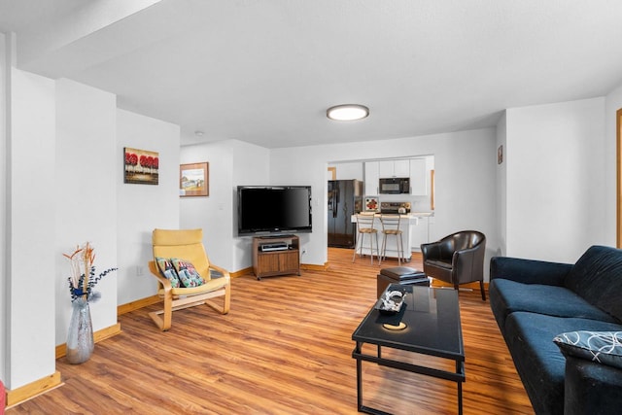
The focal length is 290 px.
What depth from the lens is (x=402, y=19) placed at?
65.3 inches

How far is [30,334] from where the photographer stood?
1.91 meters

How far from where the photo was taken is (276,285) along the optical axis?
4473 mm

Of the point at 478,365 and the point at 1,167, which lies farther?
the point at 478,365

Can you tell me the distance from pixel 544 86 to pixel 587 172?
1.10 meters

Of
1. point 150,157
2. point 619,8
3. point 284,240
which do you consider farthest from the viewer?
point 284,240

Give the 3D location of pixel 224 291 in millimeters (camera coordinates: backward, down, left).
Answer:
(-3234, 932, 959)

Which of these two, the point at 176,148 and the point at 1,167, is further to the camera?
the point at 176,148

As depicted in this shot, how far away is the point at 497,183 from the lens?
402cm

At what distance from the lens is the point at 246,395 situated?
6.19 ft

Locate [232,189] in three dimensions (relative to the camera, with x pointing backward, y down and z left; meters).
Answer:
(-4.89, -0.31, 1.32)

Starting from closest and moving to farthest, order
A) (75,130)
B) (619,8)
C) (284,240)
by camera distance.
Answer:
1. (619,8)
2. (75,130)
3. (284,240)

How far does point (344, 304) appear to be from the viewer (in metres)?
3.60

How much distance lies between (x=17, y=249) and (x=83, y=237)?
0.74m

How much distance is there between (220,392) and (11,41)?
264cm

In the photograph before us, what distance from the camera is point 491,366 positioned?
2.18 meters

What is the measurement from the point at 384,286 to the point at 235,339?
1.66 meters

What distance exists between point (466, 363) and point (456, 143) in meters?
3.21

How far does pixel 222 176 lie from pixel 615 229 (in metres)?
5.01

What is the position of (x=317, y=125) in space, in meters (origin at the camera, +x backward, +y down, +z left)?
(-4.04, -1.14, -0.09)

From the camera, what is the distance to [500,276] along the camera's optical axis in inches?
112

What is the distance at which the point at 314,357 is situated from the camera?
92.3 inches
